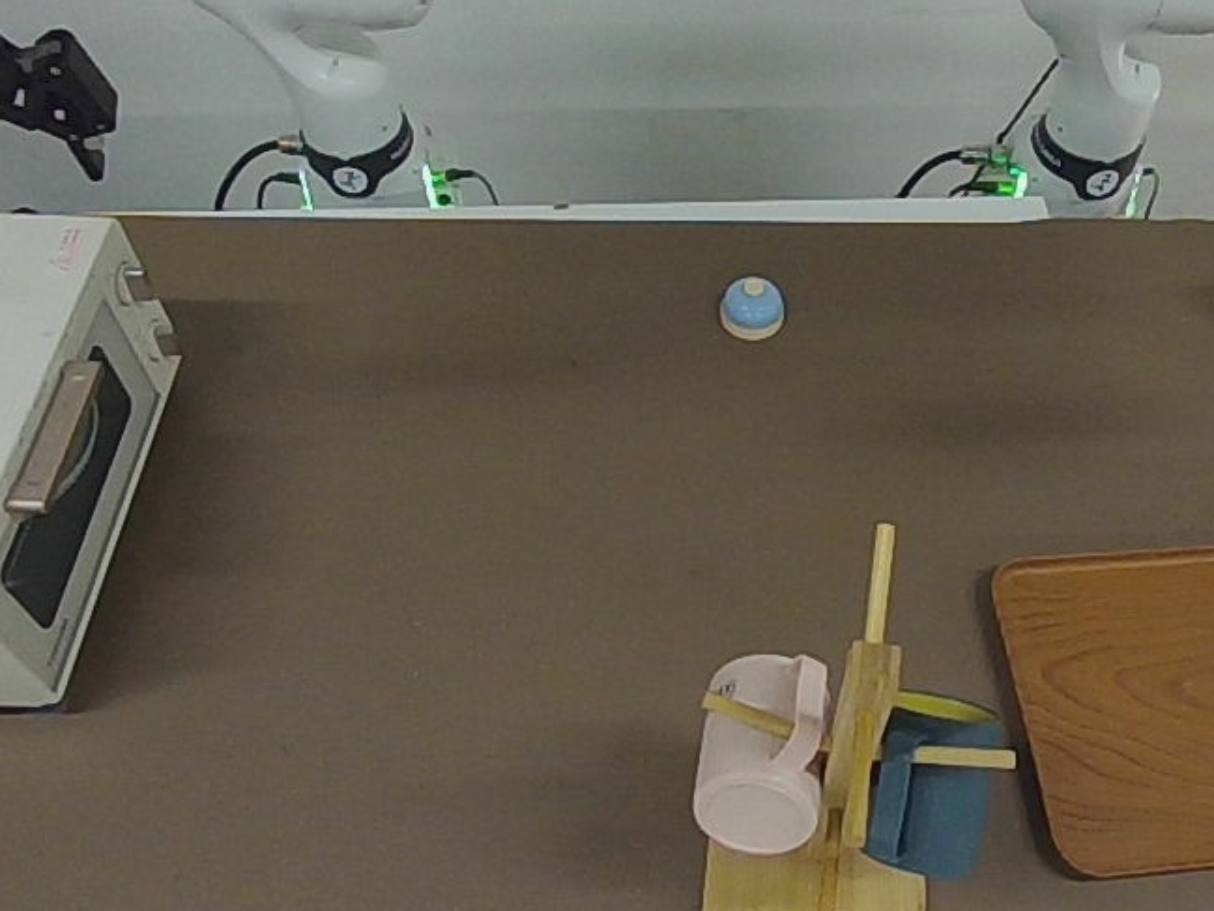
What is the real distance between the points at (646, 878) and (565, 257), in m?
0.641
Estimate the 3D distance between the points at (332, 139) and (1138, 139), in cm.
88.1
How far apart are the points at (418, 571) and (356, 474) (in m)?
0.122
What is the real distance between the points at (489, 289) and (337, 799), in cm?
53.1
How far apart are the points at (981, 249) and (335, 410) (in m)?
0.680
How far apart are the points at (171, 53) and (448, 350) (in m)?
0.983
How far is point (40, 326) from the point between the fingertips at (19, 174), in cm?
19.7
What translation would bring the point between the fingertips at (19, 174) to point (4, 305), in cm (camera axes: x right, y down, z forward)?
-11.5, 6.1, 17.1
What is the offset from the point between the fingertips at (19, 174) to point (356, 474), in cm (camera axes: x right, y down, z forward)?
10.6, 19.5, 33.0
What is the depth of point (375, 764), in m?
0.894
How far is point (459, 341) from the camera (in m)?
1.141
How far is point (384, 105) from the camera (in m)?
1.230
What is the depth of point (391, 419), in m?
1.086
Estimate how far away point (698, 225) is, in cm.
124.4
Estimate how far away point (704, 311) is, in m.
1.169
